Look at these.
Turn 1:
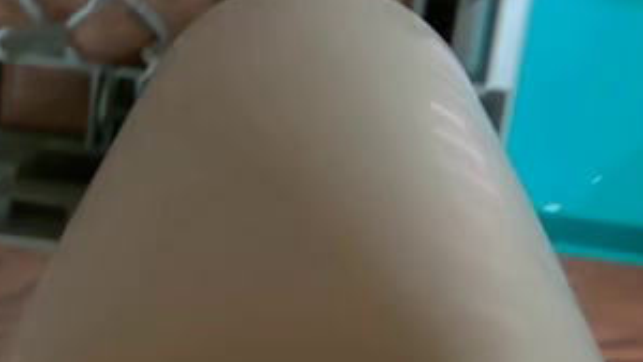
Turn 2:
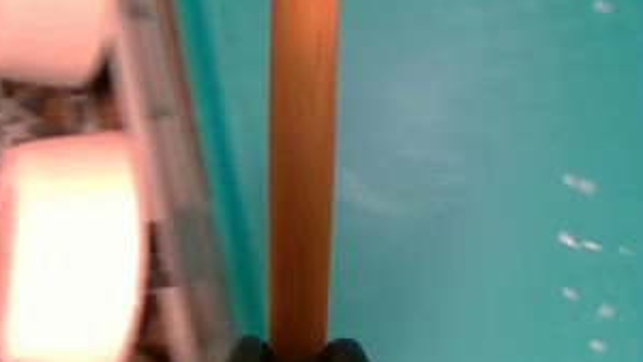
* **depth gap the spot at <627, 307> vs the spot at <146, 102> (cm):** 9
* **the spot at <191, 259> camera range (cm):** 33
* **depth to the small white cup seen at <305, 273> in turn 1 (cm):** 7
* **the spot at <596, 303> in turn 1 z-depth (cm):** 36
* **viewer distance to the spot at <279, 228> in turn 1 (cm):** 7
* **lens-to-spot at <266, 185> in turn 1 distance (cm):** 8
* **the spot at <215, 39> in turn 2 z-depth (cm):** 41
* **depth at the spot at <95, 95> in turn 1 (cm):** 30
